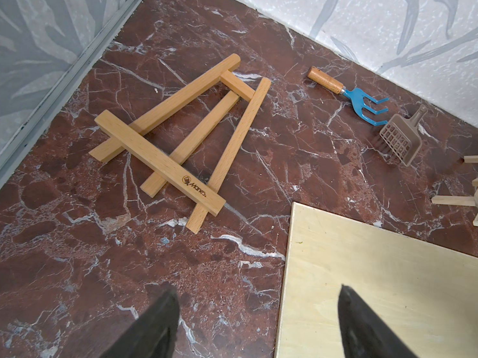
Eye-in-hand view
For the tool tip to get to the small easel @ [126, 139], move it 16.5 centimeters to the left, 0.3 centimeters up and 20.3 centimeters forward.
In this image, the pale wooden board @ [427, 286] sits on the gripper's right.
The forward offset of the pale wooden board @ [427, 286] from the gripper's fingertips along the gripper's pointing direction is 19.8 centimeters.
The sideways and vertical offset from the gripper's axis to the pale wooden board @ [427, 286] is 30.3 centimeters to the right and 25.0 centimeters down.
